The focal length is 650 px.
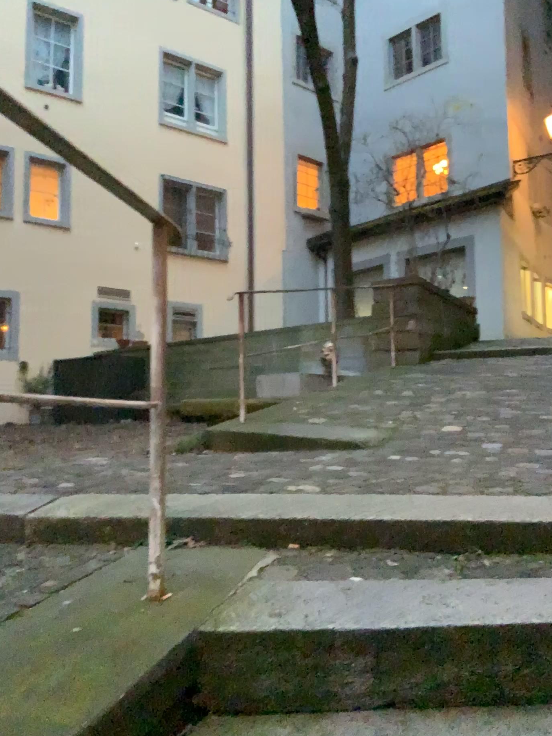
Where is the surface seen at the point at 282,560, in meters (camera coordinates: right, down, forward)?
(0.02, 0.53, 1.77)

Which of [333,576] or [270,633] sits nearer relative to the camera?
[270,633]

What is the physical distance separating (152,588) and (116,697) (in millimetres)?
542

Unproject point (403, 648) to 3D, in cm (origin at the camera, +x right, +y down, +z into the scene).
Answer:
(26, 57, 132)

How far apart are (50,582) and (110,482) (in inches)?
38.4

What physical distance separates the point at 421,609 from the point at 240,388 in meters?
2.53

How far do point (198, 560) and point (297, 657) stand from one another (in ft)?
1.68

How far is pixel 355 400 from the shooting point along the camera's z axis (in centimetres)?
430

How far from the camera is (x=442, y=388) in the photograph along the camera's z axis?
4.42 m

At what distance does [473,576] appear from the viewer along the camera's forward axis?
1.62 meters

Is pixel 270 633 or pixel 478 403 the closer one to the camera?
pixel 270 633

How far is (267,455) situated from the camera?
3065 mm

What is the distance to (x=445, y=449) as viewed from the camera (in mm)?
2879

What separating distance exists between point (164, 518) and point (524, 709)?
113cm

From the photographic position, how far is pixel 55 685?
101 centimetres

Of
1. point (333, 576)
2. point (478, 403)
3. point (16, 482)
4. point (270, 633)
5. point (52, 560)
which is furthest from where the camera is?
point (478, 403)

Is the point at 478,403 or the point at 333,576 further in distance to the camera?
the point at 478,403

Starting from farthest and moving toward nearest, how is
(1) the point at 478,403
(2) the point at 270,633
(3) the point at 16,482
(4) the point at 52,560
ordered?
(1) the point at 478,403, (3) the point at 16,482, (4) the point at 52,560, (2) the point at 270,633

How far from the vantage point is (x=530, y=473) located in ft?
7.99

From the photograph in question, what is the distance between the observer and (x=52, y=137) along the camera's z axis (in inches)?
41.5

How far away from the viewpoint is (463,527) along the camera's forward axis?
1947 millimetres

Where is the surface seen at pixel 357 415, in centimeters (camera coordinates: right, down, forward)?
(48, 28, 380)

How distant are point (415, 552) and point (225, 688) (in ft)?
2.44
